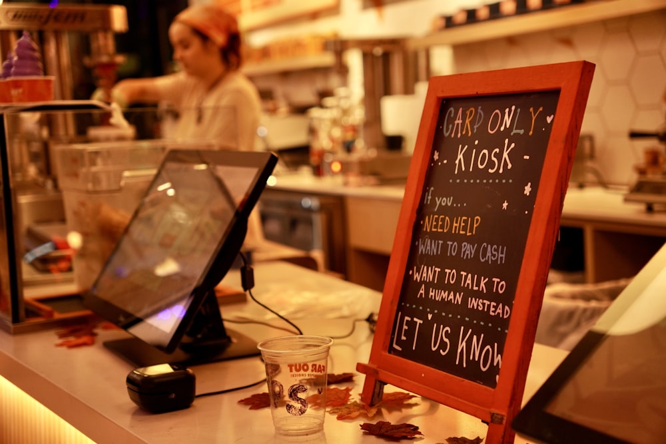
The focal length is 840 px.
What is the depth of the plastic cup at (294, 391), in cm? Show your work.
Edge pixels: (294, 336), (294, 435)
True size ≈ 11.6 cm
Apparent size = 435 - 336 = 99 px
Distance = focal length × true size / apparent size = 840 × 11.6 / 99 = 98.4 cm
